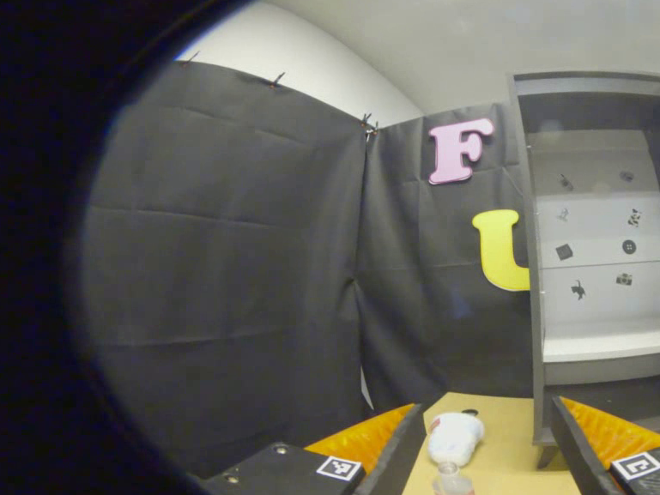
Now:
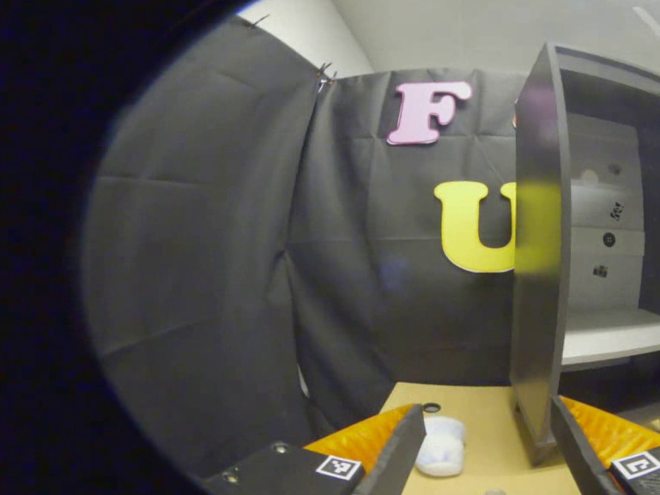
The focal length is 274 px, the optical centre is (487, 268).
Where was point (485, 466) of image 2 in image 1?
[493, 466]
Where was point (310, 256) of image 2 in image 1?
[374, 283]
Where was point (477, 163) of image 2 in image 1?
[507, 192]
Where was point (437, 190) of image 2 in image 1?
[474, 220]
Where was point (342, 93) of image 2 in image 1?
[386, 141]
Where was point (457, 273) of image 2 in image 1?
[497, 293]
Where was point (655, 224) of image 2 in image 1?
out of view
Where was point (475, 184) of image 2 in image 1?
[507, 212]
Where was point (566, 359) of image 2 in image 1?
[552, 358]
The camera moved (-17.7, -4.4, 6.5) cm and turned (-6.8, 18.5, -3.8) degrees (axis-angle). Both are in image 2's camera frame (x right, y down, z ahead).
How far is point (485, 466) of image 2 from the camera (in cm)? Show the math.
Match in image 1: (493, 466)
Lens distortion: too large to triangulate
Estimated depth ≈ 48.0 cm
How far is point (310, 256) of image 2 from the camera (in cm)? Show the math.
Match in image 1: (374, 283)
Lens distortion: too large to triangulate
Estimated depth ≈ 77.9 cm
